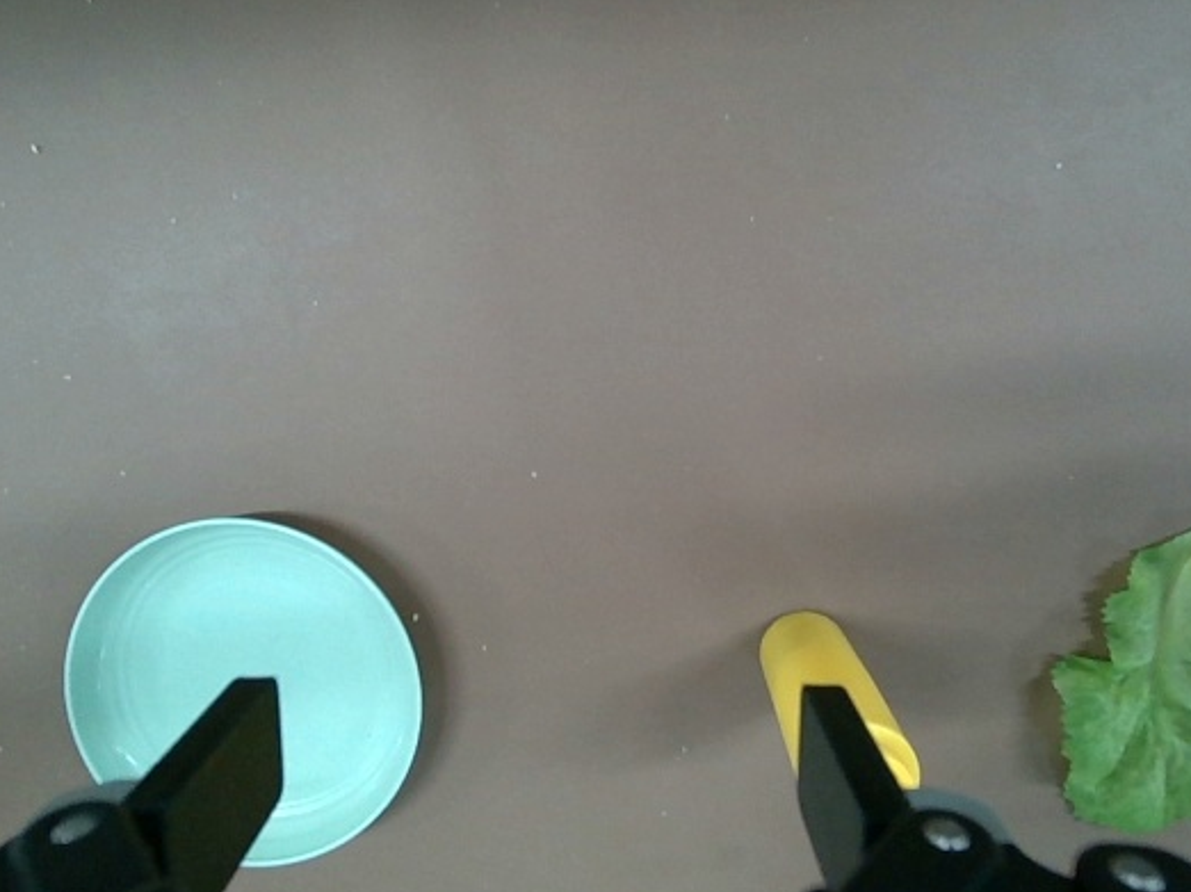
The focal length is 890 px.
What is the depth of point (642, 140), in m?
0.462
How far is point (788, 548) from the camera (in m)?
0.479
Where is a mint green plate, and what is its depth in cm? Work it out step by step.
Pixel: (217, 601)
Edge pixels: (90, 596), (408, 771)
Size in the image = √((408 - 90)² + (771 - 596)²) = 363 px
True size ≈ 19.8 cm
Depth = focal length · true size / size in the image = 890 · 19.8 / 363 = 48.5 cm
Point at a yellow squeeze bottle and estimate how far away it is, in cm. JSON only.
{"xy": [806, 651], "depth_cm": 43.3}
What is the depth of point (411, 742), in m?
0.477
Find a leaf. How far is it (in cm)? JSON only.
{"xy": [1164, 726], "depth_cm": 47.0}
